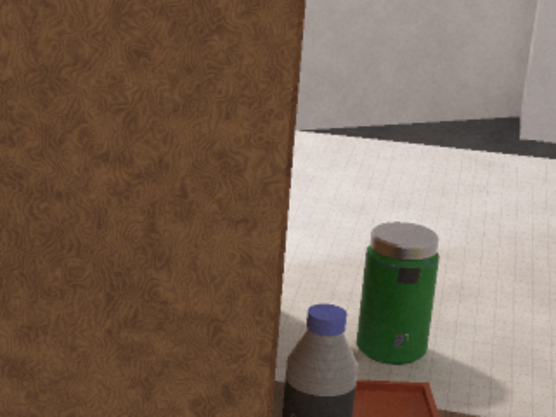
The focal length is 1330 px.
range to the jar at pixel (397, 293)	1.23 m
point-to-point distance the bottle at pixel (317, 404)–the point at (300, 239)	0.53 m
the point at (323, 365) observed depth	1.01 m
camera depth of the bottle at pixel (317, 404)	1.02 m
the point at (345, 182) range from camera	1.73 m
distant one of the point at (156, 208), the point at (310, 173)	the point at (310, 173)
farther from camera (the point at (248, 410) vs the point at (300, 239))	the point at (300, 239)
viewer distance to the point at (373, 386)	1.20 m
